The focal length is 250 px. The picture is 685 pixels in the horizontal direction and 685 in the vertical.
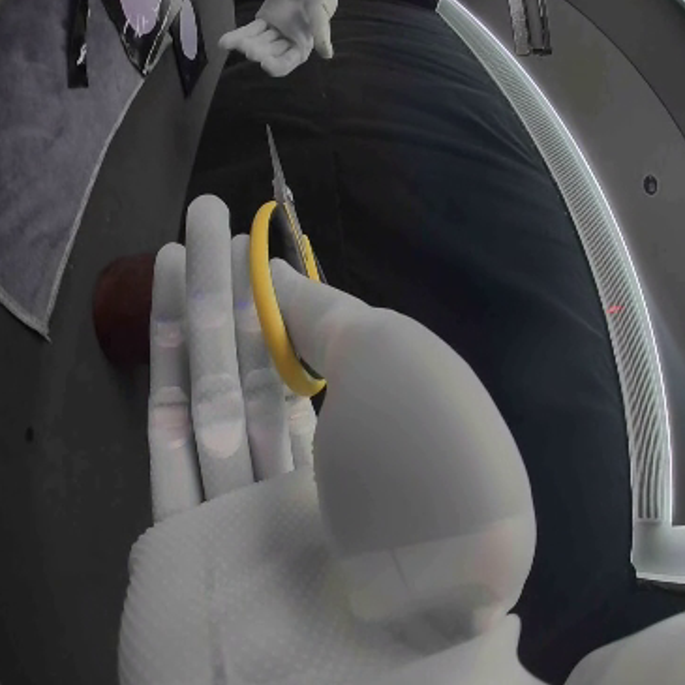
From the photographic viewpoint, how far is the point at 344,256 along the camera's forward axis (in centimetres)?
73.3

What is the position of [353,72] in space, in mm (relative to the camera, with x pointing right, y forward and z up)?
(56, 968, 1063)

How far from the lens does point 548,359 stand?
77.9cm

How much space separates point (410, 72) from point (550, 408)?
4.858 ft

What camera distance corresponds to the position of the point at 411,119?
0.943 m

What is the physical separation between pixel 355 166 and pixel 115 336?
862mm

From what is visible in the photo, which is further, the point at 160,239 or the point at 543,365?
the point at 543,365

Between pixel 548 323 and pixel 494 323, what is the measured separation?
31.7 centimetres

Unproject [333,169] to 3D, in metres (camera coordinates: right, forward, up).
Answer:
(-0.032, 0.792, 0.477)

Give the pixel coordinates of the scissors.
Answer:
(265, 274)

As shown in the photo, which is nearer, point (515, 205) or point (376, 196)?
point (376, 196)

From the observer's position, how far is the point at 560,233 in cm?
98.0

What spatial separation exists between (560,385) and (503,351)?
1.046 ft

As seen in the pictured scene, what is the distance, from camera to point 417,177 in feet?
2.813

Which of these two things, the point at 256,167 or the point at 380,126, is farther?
the point at 380,126

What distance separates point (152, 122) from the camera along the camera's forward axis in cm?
20.2

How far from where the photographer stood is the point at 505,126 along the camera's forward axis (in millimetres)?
1110

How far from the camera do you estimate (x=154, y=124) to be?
20.6 cm
